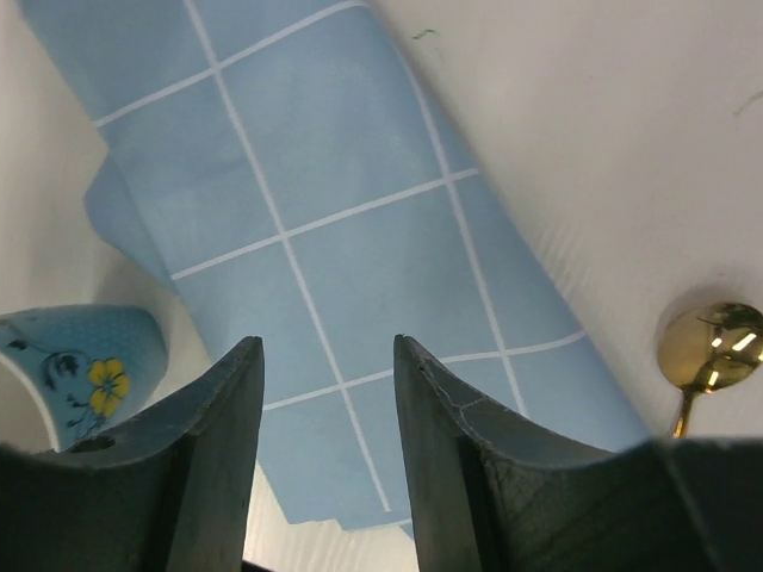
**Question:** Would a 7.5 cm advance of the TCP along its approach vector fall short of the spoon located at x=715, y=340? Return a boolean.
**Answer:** false

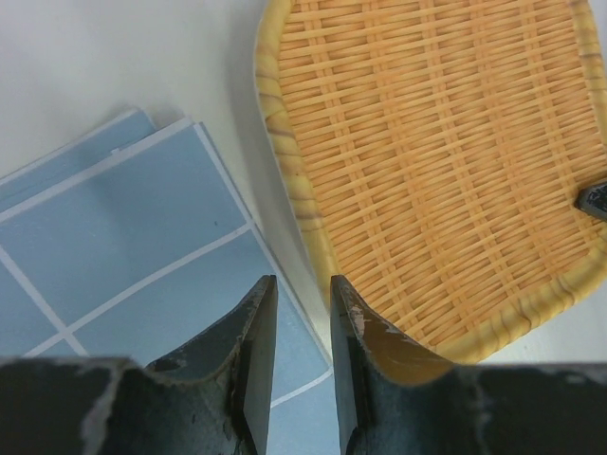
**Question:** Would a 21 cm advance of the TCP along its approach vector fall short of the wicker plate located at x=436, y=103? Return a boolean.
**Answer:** false

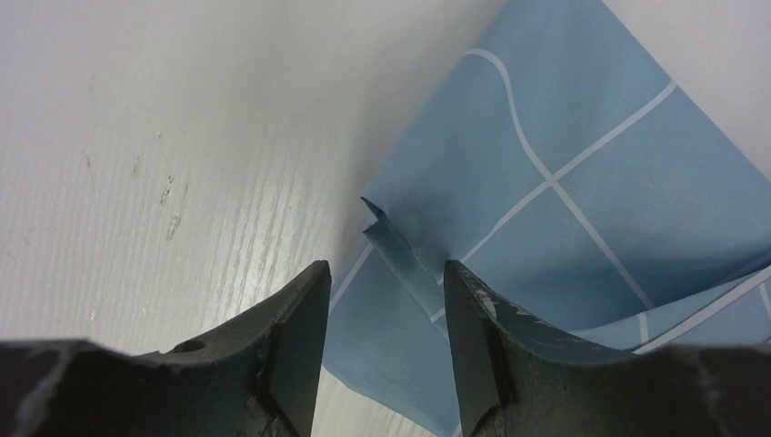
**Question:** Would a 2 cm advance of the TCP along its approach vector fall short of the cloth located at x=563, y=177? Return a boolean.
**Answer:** true

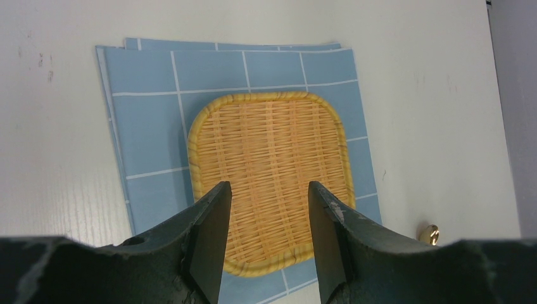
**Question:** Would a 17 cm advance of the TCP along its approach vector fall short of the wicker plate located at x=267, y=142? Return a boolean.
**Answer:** false

